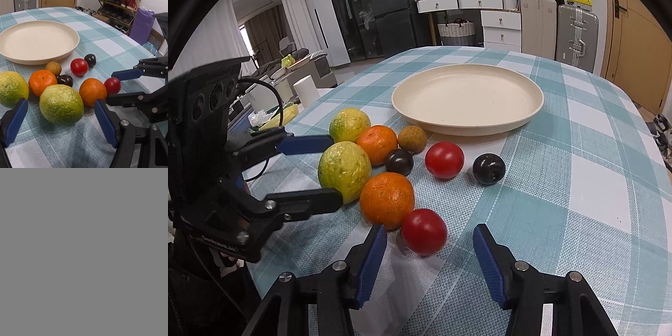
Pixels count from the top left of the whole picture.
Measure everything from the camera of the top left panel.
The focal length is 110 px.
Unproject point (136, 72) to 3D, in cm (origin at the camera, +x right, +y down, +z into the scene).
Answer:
(9.6, -1.7, 18.8)

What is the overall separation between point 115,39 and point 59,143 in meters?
0.378

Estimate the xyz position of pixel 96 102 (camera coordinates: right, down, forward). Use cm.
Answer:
(1.4, 1.9, 11.8)

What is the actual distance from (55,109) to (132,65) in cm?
25.5

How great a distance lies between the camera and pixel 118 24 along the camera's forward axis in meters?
1.722

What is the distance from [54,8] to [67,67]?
0.518 metres

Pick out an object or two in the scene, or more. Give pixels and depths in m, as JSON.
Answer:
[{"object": "green-yellow citrus", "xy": [61, 103], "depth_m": 0.121}, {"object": "cream plate", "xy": [37, 43], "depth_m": 0.255}]

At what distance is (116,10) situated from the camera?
1.659 meters

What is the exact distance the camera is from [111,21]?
1.758 m

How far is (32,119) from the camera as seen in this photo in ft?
0.469

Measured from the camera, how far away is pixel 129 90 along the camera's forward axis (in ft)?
0.753

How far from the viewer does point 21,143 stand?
0.115m

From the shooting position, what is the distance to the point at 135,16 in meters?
1.381

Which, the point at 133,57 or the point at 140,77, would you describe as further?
the point at 133,57

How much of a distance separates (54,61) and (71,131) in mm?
126

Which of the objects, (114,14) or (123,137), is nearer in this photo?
(123,137)

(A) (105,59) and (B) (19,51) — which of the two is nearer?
(B) (19,51)

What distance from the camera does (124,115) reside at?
187mm
